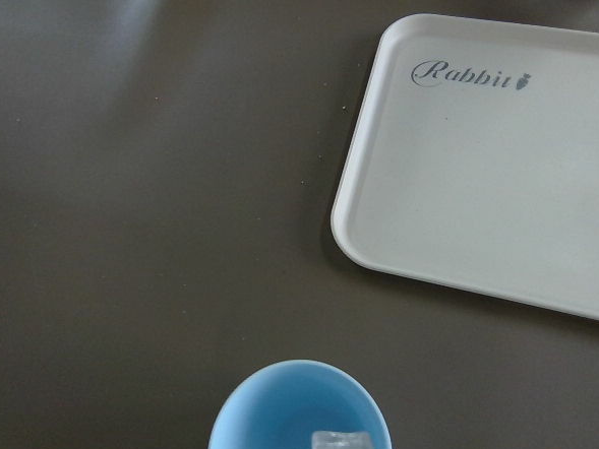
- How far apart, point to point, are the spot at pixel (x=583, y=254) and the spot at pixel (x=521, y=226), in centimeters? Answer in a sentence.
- A straight line from the spot at pixel (x=583, y=254) to the spot at pixel (x=521, y=226) would be 4.0 cm long.
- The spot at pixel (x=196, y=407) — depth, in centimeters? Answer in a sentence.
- The spot at pixel (x=196, y=407) has a depth from the camera of 28.4 cm.
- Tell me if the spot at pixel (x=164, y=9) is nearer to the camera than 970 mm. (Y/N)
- Y
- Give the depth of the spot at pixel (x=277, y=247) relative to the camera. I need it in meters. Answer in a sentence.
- The estimated depth of the spot at pixel (x=277, y=247) from the camera is 0.322 m.
